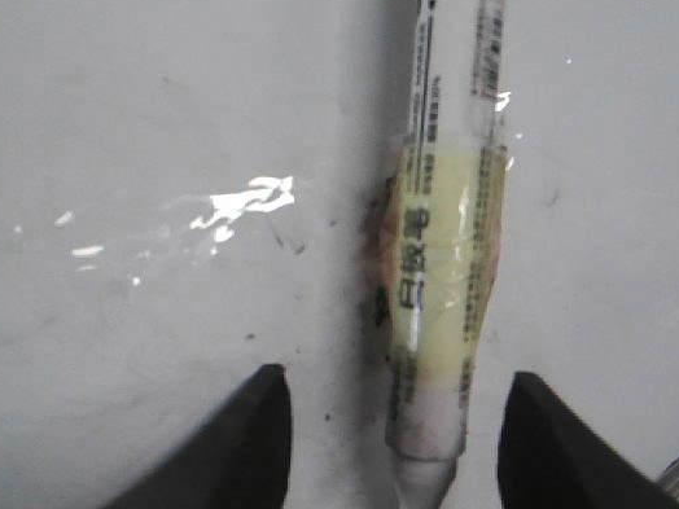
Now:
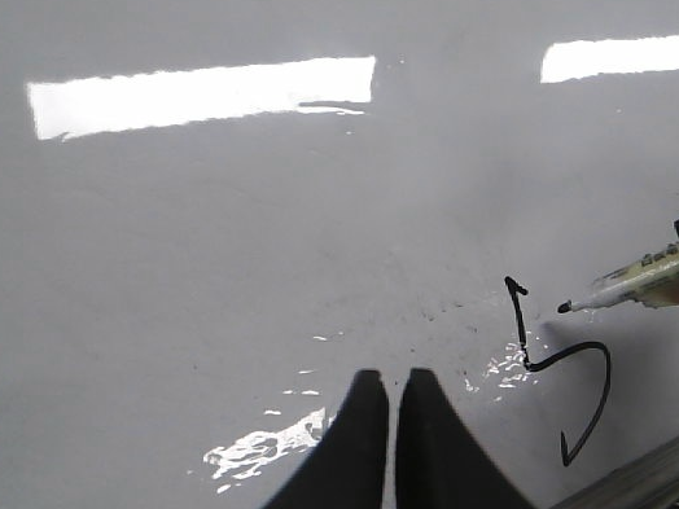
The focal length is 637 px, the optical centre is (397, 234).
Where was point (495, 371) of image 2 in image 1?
hidden
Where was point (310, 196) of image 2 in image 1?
out of view
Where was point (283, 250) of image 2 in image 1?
out of view
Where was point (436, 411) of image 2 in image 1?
on the gripper
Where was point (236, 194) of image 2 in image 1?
out of view
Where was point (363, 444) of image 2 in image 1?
on the gripper
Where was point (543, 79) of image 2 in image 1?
out of view
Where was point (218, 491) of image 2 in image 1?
out of view
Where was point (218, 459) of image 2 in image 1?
out of view
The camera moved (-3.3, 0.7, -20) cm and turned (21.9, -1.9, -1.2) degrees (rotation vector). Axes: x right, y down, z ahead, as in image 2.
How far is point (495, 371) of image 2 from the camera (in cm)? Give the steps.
Match in image 1: hidden, so can't triangulate
Depth by eye ≈ 32.9 cm
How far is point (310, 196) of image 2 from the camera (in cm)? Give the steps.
Match in image 1: out of view, so can't triangulate
Depth by eye ≈ 30.2 cm
